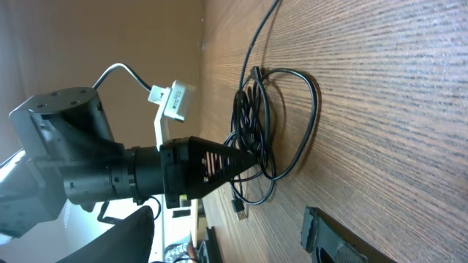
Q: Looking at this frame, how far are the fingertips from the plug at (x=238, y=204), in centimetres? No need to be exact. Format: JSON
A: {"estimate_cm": 24}
